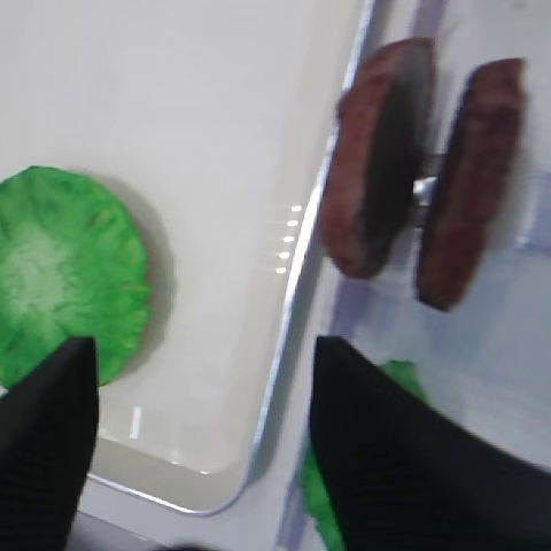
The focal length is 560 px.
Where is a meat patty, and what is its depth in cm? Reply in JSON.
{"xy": [486, 129], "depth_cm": 16.3}
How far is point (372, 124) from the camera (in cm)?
17.0
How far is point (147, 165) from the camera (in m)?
0.298
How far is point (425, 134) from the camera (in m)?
0.246
